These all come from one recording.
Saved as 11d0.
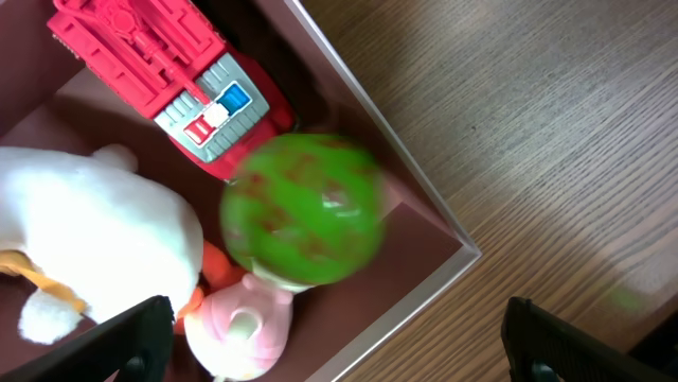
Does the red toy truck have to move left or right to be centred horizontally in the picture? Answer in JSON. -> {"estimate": "right"}
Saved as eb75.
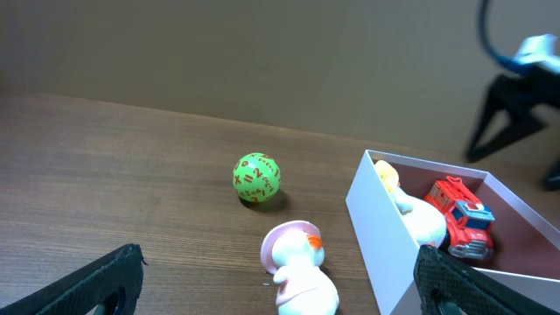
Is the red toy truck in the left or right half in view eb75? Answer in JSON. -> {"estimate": "right"}
